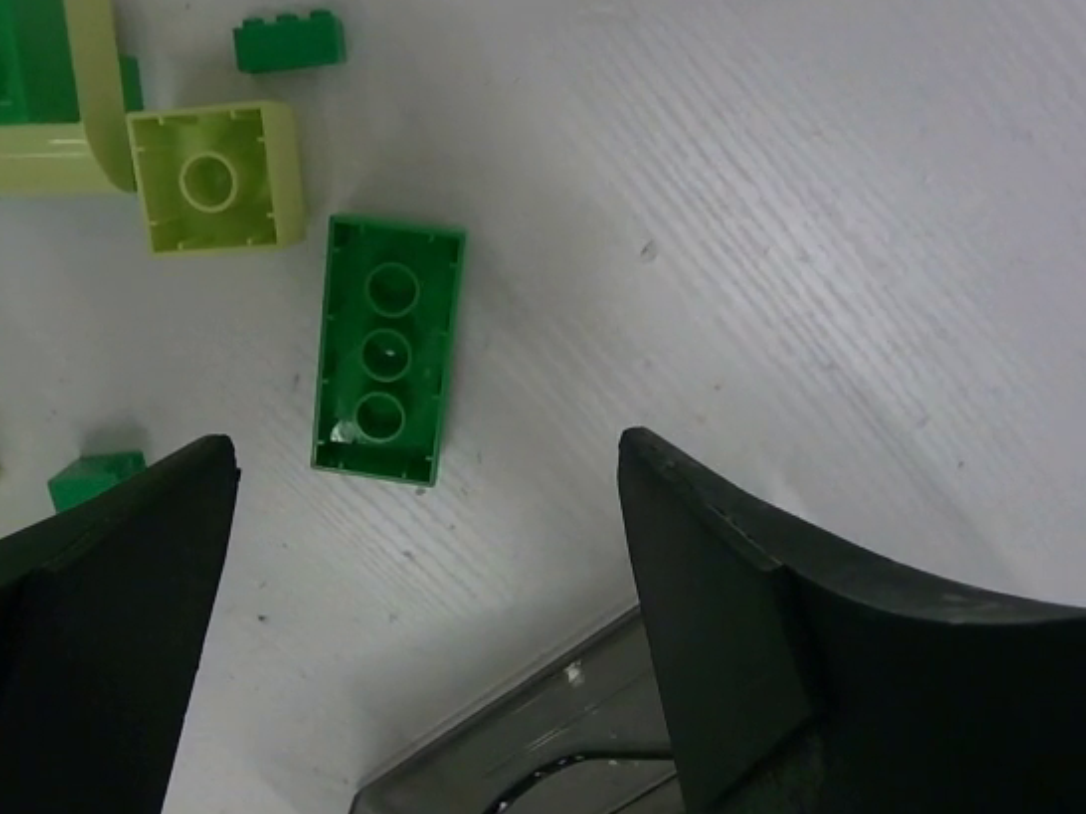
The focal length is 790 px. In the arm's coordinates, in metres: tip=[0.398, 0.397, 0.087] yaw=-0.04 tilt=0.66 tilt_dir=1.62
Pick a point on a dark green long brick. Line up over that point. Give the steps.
Dark green long brick: pixel (390, 351)
Where the gripper would land: (443, 390)
Gap right in the picture: about -0.012 m
Gap up in the picture: about 0.010 m
Picture right, in the arm's axes = (cos(yaw), sin(yaw)) = (cos(-0.04), sin(-0.04)) = (0.999, -0.040)
Picture up, in the arm's axes = (-sin(yaw), cos(yaw)) = (0.040, 0.999)
Move = gap right * picture right + gap up * picture up = -0.012 * (0.999, -0.040) + 0.010 * (0.040, 0.999) = (-0.012, 0.010) m
Goal = tip + move = (0.398, 0.397) + (-0.012, 0.010) = (0.386, 0.407) m
Length of the move = sqrt((-0.012)^2 + 0.010^2) = 0.016 m
Already lined up (within 0.02 m)? 0.016 < 0.02, so yes
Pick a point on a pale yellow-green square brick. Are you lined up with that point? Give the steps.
Pale yellow-green square brick: pixel (215, 176)
Where the gripper would land: (443, 390)
Gap right in the picture: about -0.048 m
Gap up in the picture: about 0.051 m
Picture right, in the arm's axes = (cos(yaw), sin(yaw)) = (cos(-0.04), sin(-0.04)) = (0.999, -0.040)
Picture up, in the arm's axes = (-sin(yaw), cos(yaw)) = (0.040, 0.999)
Move = gap right * picture right + gap up * picture up = -0.048 * (0.999, -0.040) + 0.051 * (0.040, 0.999) = (-0.046, 0.053) m
Goal = tip + move = (0.398, 0.397) + (-0.046, 0.053) = (0.352, 0.450) m
Length of the move = sqrt((-0.046)^2 + 0.053^2) = 0.070 m
Lined up (within 0.02 m)? 0.070 >= 0.02, so no
